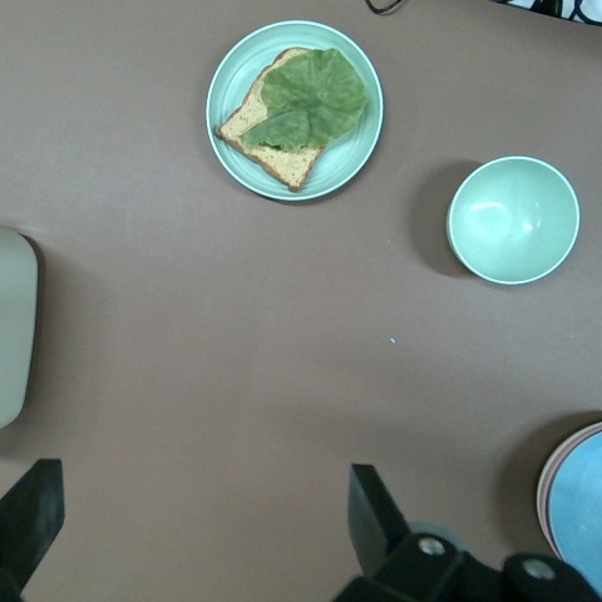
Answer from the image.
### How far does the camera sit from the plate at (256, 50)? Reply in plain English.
Roughly 56.0 centimeters.

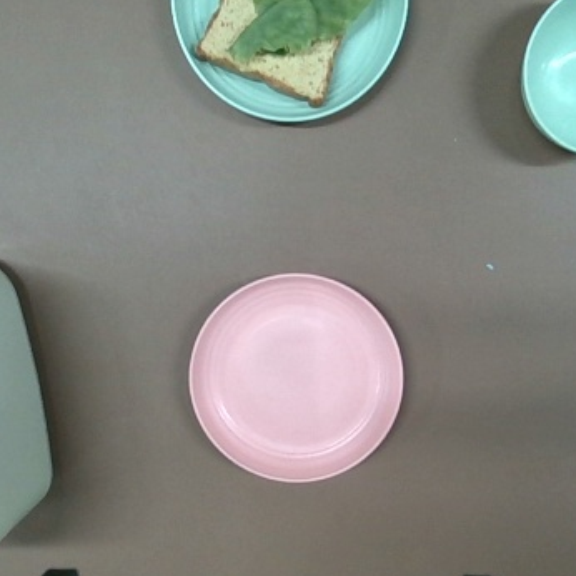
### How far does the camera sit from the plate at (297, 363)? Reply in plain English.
Roughly 61.9 centimeters.

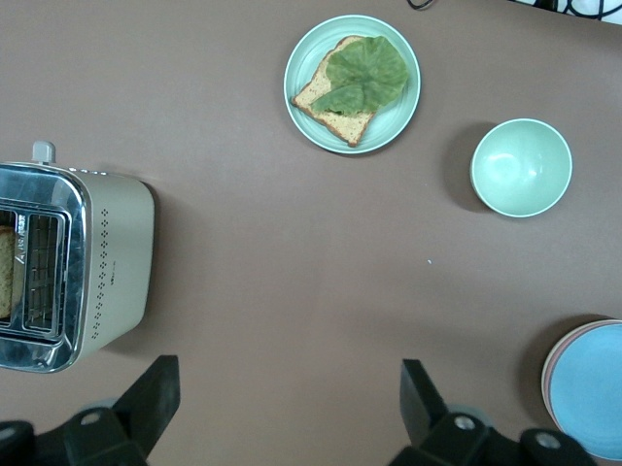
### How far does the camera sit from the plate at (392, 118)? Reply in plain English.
Roughly 56.5 centimeters.

